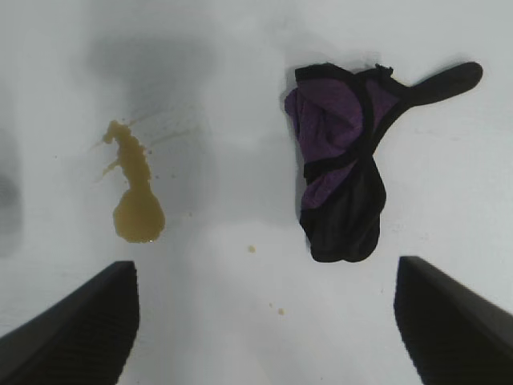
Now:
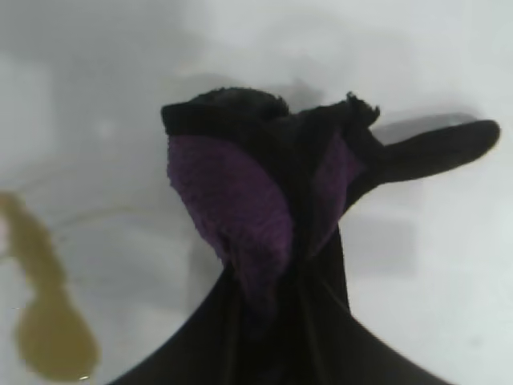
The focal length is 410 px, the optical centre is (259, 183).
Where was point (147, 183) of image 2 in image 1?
[199, 120]
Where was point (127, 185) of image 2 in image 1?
[188, 121]
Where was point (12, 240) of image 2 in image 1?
[120, 153]
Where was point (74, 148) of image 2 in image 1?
[161, 100]
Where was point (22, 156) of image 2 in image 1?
[131, 104]
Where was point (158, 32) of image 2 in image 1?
[212, 35]
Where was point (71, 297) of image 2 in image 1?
[151, 188]
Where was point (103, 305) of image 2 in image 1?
[169, 193]
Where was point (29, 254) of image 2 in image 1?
[129, 162]
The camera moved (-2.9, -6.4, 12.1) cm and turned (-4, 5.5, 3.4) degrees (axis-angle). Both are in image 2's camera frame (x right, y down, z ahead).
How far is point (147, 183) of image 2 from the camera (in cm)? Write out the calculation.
In image 1: (199, 120)
Lens distortion: small
Without the rotation = (199, 120) rotated by (4, -5.5, -3.4) degrees = (152, 94)
Parallax in y = 94 - 183 = -89 px
Pixels from centre = 94 - 183 = -89 px
Depth = (focal length * move down - pixels from centre * move ahead) / parallax = (410 * (-6.4) - (-89) * 12.1) / (-89) = (-2624 - (-1076.9)) / (-89) = -1547.1 / (-89) = 17.4 cm
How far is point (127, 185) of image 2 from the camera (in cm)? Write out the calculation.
In image 1: (188, 121)
Lens distortion: small
Without the rotation = (188, 121) rotated by (4, -5.5, -3.4) degrees = (141, 95)
Parallax in y = 95 - 185 = -90 px
Pixels from centre = 95 - 183 = -88 px
Depth = (focal length * move down - pixels from centre * move ahead) / parallax = (410 * (-6.4) - (-88) * 12.1) / (-90) = (-2624 - (-1064.8)) / (-90) = -1559.2 / (-90) = 17.3 cm
